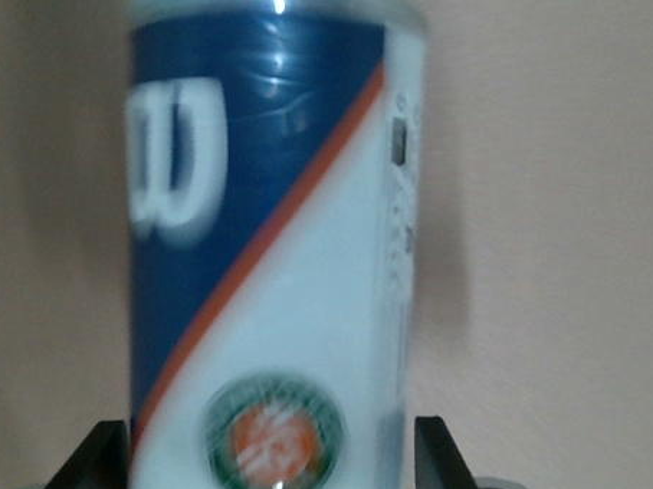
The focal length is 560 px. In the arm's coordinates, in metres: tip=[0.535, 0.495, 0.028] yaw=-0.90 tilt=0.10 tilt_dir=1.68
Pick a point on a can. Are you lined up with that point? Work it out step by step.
Can: at (274, 101)
Going straight down, the gripper lands at: (271, 434)
Error right in the picture ≈ 0.010 m
Error up in the picture ≈ 0.088 m
Picture right, in the arm's axes = (cos(yaw), sin(yaw)) = (cos(-0.90), sin(-0.90)) = (0.622, -0.783)
Picture up, in the arm's axes = (-sin(yaw), cos(yaw)) = (0.783, 0.622)
Move = error right × picture right + error up × picture up = 0.010 × (0.622, -0.783) + 0.088 × (0.783, 0.622) = (0.075, 0.047) m
Target = tip + move = (0.535, 0.495) + (0.075, 0.047) = (0.610, 0.542) m
Length of the move = √(0.075² + 0.047²) = 0.089 m
Lined up (within 0.02 m)? 0.089 ≥ 0.02, so no
